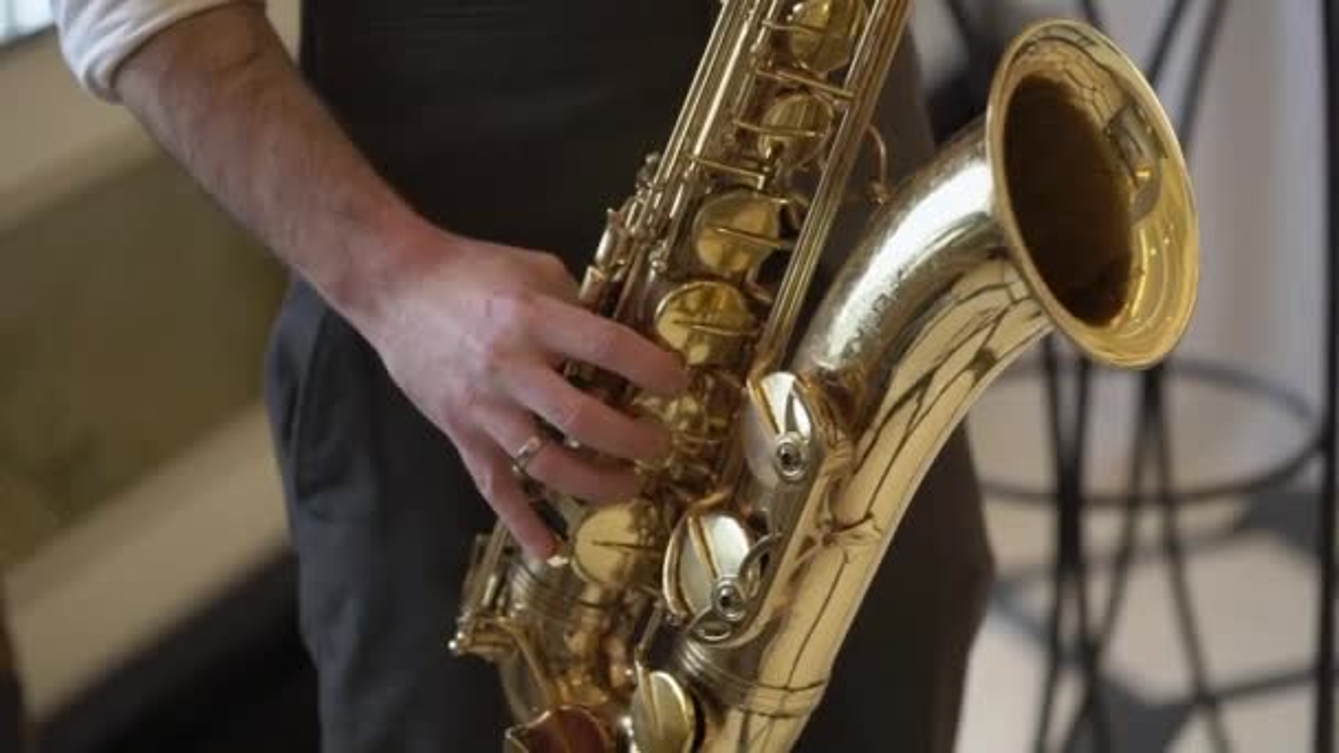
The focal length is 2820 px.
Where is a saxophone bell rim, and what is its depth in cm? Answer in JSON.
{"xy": [1157, 219], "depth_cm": 122.0}
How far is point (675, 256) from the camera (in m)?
1.26
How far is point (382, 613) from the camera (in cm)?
138.6
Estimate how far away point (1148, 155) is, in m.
1.22
